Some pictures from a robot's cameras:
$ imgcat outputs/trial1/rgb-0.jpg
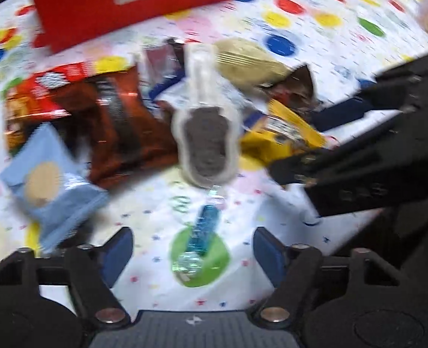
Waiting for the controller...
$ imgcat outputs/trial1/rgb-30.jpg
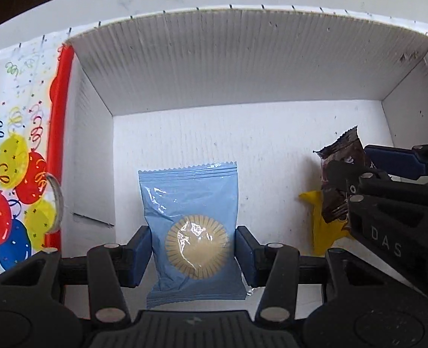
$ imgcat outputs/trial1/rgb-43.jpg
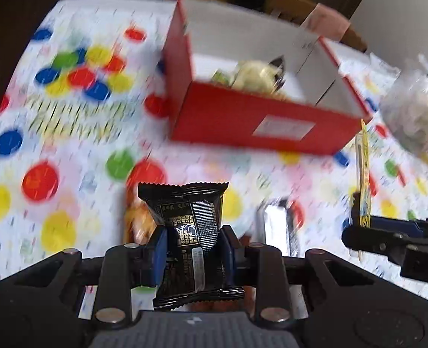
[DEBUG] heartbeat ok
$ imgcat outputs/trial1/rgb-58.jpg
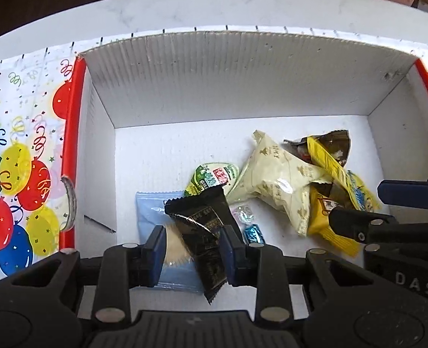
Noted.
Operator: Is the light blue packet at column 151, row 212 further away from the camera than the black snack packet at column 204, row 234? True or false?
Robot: True.
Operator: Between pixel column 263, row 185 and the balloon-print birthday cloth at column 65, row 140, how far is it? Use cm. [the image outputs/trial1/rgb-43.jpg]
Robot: 26.0cm.
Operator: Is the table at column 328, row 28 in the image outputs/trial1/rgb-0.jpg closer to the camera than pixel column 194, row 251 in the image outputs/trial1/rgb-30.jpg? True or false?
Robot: False.
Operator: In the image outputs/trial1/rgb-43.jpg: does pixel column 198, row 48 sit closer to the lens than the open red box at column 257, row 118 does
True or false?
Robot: False.
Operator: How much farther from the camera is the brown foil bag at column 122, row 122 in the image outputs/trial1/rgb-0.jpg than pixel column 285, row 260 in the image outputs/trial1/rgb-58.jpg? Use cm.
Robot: 8.5cm.
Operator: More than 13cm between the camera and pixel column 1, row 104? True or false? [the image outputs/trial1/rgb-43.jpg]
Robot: True.
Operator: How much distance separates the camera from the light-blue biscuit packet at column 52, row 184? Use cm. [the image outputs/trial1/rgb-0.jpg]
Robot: 17.0cm.
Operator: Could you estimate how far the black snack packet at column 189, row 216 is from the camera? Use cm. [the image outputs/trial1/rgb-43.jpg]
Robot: 15.1cm.
